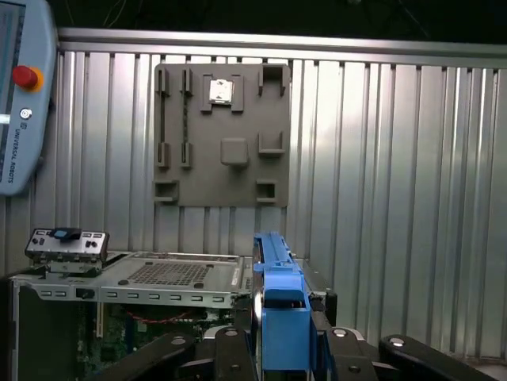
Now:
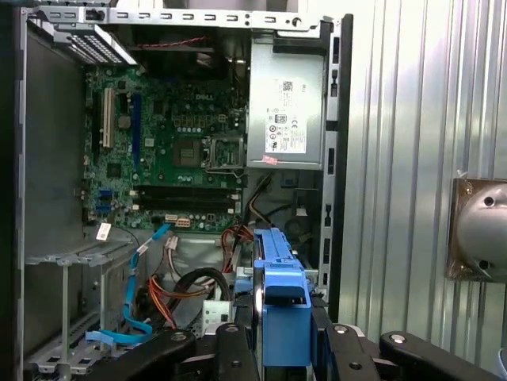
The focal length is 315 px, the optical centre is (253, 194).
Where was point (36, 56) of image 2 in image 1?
[28, 296]
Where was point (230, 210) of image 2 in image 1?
out of view
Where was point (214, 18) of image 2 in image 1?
[200, 299]
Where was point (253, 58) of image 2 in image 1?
hidden
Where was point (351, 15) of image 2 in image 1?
[335, 297]
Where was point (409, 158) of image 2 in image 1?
hidden
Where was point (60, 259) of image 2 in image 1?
out of view
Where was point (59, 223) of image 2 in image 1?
out of view
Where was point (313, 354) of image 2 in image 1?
on the gripper
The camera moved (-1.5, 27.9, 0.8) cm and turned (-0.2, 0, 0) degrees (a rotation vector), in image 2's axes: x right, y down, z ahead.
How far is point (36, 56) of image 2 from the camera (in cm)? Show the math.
Same point in image 1: (28, 296)
Lens distortion: small
Without the rotation = (28, 296) rotated by (0.2, 0, 0) degrees = (28, 295)
Parallax in y = 295 - 56 = 239 px
Pixels from centre = 295 - 194 = 101 px
Depth = (focal length * move down - pixels from centre * move ahead) / parallax = (315 * 27.9 - 101 * 0.8) / 239 = (8788.5 - 80.8) / 239 = 8707.7 / 239 = 36.4 cm
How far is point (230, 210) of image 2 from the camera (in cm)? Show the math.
Same point in image 1: out of view, so can't triangulate
Estimated depth ≈ 45.1 cm
